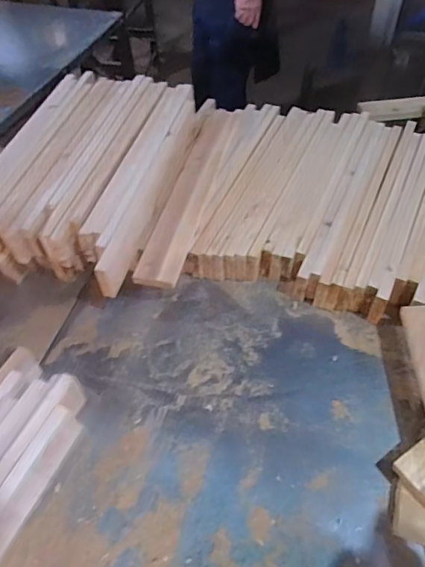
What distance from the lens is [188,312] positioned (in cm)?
79.4

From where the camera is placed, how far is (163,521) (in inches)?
22.79

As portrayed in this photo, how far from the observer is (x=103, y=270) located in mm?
682

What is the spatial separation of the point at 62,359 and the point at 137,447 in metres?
0.203

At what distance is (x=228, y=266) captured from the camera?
80.9cm

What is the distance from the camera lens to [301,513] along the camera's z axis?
0.580 meters

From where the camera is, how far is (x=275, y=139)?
99.6cm

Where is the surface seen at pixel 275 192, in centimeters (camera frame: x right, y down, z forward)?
(12.4, -17.9, 88.3)

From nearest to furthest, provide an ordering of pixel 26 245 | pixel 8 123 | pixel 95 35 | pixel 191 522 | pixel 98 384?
pixel 191 522 → pixel 98 384 → pixel 26 245 → pixel 8 123 → pixel 95 35

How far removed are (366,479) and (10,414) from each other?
19.29 inches

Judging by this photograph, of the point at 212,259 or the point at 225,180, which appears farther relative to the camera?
the point at 225,180

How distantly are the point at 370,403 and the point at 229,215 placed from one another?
409mm

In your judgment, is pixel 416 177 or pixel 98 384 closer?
pixel 98 384

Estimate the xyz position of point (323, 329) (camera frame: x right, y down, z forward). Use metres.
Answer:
(0.190, 0.078, 0.763)

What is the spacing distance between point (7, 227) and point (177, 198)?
304mm

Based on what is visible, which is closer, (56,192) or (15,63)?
(56,192)

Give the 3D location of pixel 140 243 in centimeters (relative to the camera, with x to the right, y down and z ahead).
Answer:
(-12.8, -7.1, 79.4)

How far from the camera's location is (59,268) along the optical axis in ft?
2.743

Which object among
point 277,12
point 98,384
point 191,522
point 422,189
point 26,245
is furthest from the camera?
point 277,12

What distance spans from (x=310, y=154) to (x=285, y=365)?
48.5 cm

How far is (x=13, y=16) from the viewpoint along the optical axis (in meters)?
1.800

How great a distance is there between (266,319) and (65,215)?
0.390m

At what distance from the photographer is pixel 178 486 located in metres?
0.605
